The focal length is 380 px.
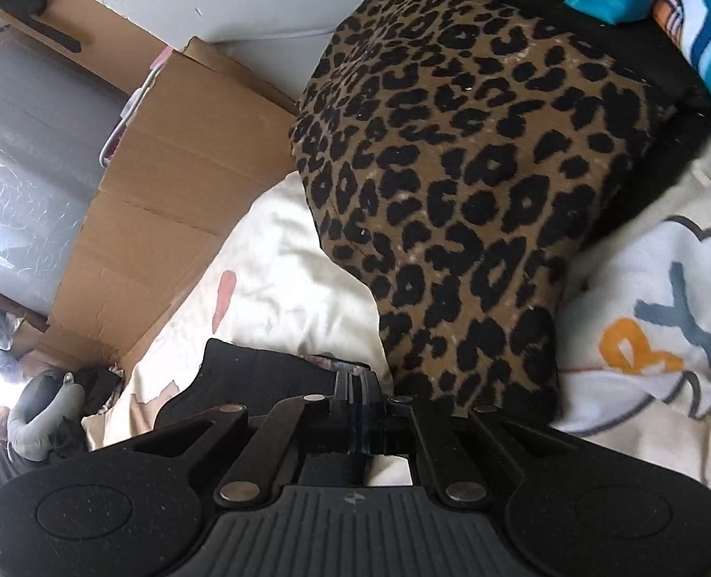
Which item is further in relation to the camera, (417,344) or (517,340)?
(417,344)

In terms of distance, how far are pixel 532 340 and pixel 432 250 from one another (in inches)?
2.77

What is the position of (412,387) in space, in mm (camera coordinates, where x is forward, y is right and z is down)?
(202, 31, 53)

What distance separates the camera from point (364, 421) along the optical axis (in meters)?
0.098

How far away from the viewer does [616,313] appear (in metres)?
0.140

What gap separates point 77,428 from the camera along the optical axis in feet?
2.041

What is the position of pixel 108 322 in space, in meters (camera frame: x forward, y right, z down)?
(0.704, -0.530, 0.072)

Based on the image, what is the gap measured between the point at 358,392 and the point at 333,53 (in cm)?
34.2

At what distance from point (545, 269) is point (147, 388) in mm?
591

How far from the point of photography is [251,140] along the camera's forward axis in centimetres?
41.0

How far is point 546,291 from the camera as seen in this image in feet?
0.462

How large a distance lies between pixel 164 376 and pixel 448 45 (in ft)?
1.736

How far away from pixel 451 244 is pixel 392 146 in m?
0.064

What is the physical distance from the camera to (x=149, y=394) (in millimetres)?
520

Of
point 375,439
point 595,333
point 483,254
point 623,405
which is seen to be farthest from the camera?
point 483,254

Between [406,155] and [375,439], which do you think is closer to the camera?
[375,439]

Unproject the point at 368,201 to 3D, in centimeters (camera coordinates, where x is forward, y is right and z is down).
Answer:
(20.8, 0.7, -4.8)

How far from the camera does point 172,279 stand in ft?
1.984

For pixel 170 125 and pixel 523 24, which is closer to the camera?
pixel 523 24

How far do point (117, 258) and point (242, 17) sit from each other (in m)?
0.430

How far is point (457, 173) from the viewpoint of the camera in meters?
0.173

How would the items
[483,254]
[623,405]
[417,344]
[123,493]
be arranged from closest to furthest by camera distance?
[123,493], [623,405], [483,254], [417,344]

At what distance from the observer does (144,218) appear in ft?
1.581
